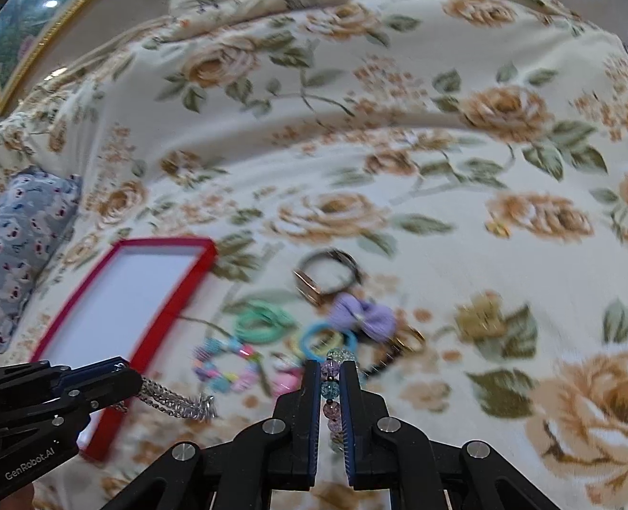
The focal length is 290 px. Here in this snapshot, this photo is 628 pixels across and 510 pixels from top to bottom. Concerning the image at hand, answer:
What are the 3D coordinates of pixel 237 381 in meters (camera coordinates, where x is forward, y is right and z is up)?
(0.214, -0.063, -0.099)

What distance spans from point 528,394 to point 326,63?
1.968ft

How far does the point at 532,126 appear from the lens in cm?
39.8

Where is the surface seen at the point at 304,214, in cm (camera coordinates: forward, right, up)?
(38.5, -1.3, 5.4)

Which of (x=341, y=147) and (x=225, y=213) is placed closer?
(x=225, y=213)

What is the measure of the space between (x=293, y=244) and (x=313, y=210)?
6.8 cm

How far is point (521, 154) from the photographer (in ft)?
1.325

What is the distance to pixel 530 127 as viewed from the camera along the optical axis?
15.82 inches

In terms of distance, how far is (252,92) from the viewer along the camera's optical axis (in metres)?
0.530

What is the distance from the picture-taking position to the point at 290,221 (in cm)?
38.1

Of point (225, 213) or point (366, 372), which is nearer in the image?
point (366, 372)

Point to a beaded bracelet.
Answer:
[334,389]

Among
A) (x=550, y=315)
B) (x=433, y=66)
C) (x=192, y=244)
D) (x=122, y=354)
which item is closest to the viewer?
(x=550, y=315)

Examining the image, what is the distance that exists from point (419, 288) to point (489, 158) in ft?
1.068

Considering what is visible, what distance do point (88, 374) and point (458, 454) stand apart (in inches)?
7.83

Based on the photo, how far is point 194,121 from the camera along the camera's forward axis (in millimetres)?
557

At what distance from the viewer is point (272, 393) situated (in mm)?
200

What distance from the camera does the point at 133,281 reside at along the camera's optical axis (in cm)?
36.6
